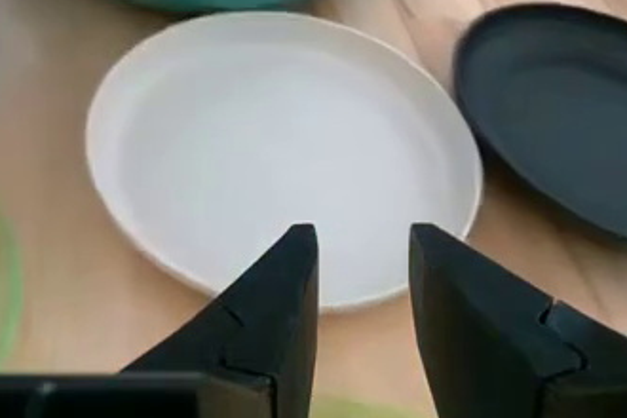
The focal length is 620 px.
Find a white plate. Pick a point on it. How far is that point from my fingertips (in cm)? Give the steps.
Where the fingertips would meet: pixel (371, 244), depth: about 10.9 cm
White plate: pixel (278, 147), depth: about 31.4 cm
Ahead = object depth - fingertip depth = 31.4 - 10.9 = 20.5 cm
Right of the fingertips: about -2.8 cm
Down from the fingertips: about -1.5 cm
Total distance = sqrt(ahead^2 + right^2 + down^2) = sqrt(20.5^2 + (-2.8)^2 + (-1.5)^2) = 20.7 cm
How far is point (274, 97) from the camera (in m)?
0.337
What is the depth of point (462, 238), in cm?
27.3
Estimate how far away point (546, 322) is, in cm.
7.0
